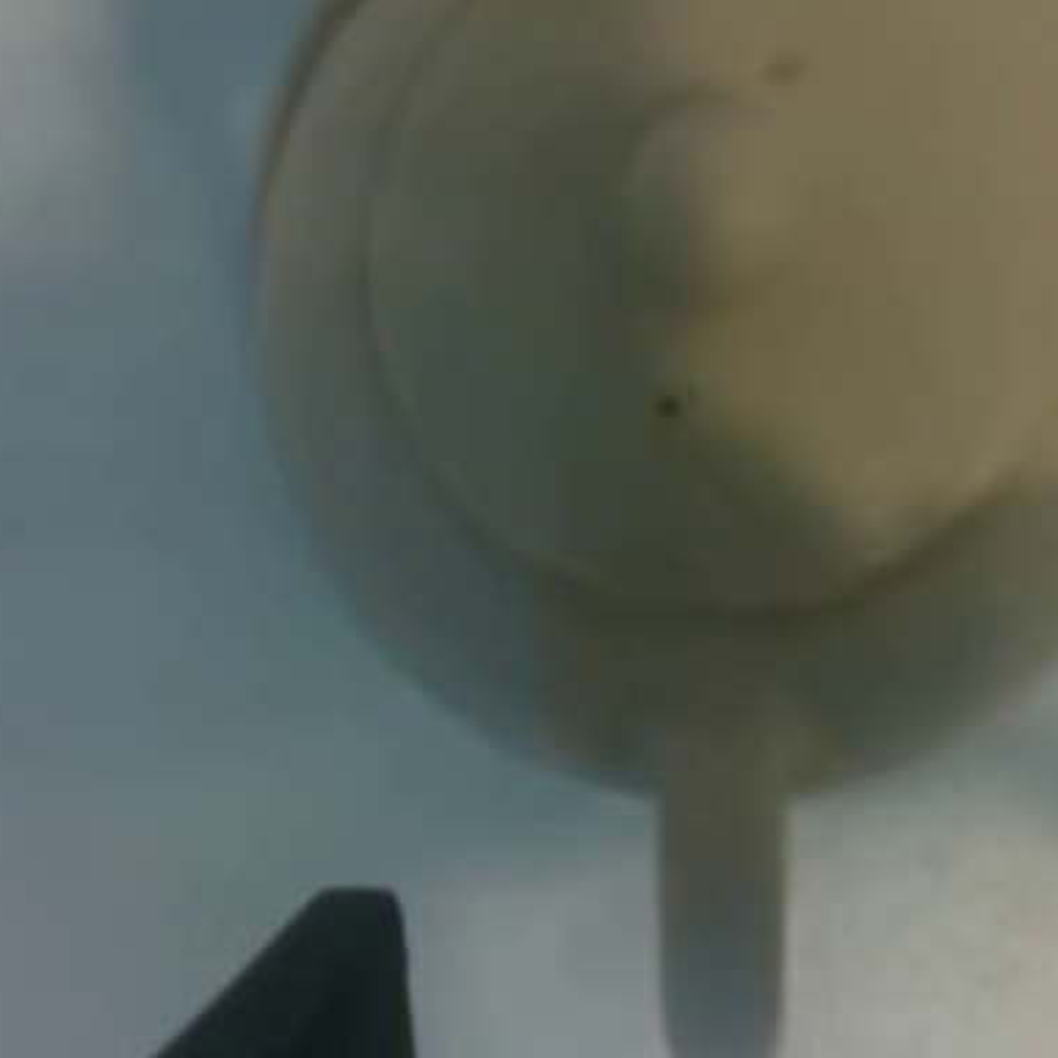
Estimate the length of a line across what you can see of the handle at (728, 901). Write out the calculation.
Actual size ≈ 1.5 cm
Endpoints: (661, 901), (783, 901)
Apparent size = 783 − 661 = 122 px
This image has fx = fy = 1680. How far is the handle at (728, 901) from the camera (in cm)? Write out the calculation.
Depth = focal length × actual size / apparent size = 1680 × 1.5 / 122 = 20.7 cm
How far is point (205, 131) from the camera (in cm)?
20.0
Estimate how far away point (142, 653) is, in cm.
20.4
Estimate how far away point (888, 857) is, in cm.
20.2
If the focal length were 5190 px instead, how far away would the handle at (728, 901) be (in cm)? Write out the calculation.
Depth = focal length × actual size / apparent size = 5190 × 1.5 / 122 = 63.8 cm
